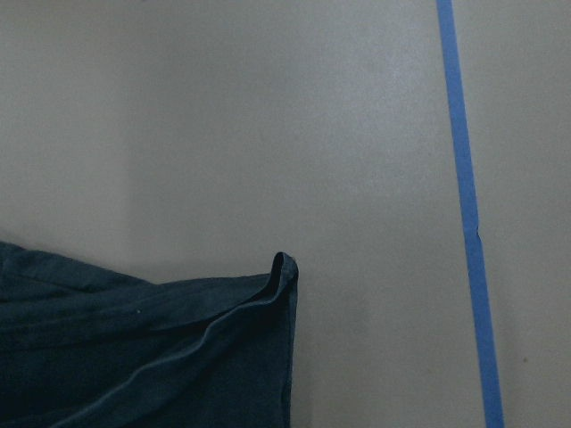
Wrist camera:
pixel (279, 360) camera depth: 9.7 in
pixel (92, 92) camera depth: 11.7 in
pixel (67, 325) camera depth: 10.2 in
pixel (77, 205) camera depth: 11.1 in
